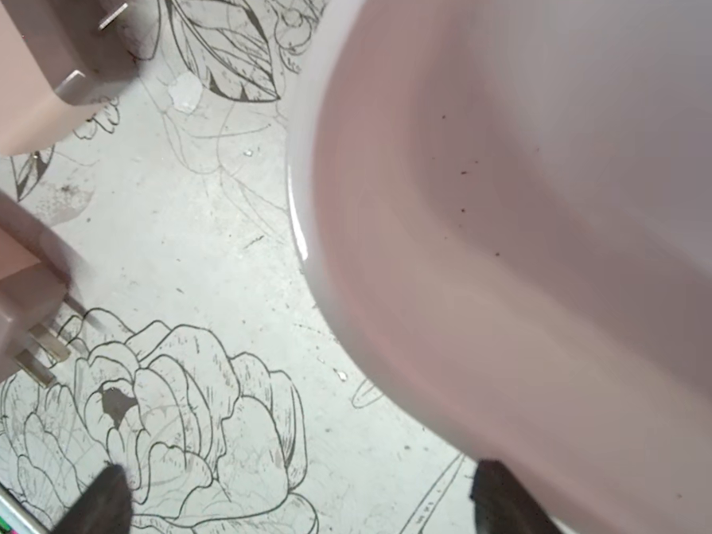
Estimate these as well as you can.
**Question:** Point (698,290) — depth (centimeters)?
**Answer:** 15.6 cm

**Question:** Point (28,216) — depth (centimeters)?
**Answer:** 18.6 cm

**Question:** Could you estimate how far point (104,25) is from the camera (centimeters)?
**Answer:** 14.6 cm

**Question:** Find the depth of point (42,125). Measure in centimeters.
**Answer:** 14.7 cm

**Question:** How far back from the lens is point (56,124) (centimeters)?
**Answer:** 15.2 cm

